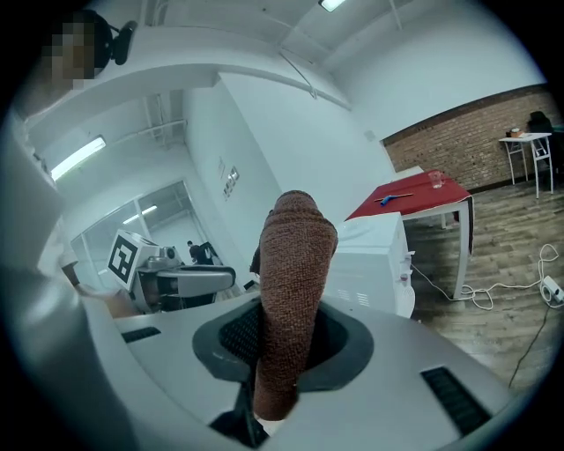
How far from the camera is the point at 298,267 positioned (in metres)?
0.07

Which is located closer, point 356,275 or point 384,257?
point 384,257

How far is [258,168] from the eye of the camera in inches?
28.34

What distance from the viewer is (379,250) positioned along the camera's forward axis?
301 mm

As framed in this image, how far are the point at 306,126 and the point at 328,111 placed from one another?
2.309 ft

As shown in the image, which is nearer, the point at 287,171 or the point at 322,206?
the point at 287,171

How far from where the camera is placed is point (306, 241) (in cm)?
7.3

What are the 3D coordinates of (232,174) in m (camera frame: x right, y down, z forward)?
(-0.432, -0.430, 1.015)

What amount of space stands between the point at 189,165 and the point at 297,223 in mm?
2827

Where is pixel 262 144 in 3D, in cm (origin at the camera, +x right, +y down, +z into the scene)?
(-12.1, -44.6, 64.2)

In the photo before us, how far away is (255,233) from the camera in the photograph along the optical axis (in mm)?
1190

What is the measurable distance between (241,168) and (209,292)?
35.16 inches

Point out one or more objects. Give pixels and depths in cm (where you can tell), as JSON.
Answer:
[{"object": "white water dispenser", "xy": [374, 259]}, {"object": "brown cloth", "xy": [293, 290], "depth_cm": 6.7}]

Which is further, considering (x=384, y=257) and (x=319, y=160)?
(x=319, y=160)

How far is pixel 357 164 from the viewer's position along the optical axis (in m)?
1.26

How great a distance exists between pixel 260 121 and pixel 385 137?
2299mm

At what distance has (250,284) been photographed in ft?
7.66

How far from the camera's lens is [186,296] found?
137 mm
